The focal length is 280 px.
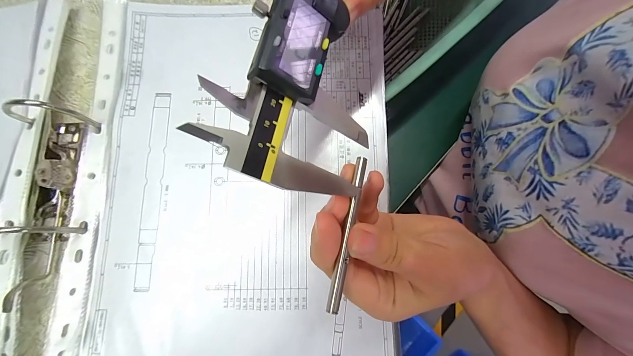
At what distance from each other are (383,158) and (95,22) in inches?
10.88

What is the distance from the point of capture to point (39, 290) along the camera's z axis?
8.08 inches

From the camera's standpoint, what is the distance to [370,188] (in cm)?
16.6

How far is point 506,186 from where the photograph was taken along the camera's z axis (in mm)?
223

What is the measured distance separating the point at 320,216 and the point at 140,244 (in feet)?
0.485

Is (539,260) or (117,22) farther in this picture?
(117,22)

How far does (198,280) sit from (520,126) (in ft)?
0.862

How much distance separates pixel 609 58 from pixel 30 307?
40.5cm

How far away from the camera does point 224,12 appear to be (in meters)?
0.244

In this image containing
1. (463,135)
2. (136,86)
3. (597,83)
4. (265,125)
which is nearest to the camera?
(265,125)

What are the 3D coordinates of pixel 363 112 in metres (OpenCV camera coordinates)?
(0.038, -0.053, 0.228)

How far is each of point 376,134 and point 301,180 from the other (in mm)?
122

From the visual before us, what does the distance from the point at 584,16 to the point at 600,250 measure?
0.145m

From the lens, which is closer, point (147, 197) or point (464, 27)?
point (147, 197)

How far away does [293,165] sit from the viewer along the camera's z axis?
0.122 meters

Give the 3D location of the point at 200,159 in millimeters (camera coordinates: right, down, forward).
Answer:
(-90, -14, 219)

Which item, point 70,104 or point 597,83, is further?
point 70,104

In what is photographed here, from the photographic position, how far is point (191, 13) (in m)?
0.242

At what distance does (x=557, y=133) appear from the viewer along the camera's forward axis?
190mm

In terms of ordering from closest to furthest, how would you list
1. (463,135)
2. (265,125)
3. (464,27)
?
(265,125) < (464,27) < (463,135)

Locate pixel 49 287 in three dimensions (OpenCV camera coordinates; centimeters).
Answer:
(-19.5, 8.0, 20.6)

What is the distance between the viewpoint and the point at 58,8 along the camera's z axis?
0.233 m

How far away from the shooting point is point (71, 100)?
234mm
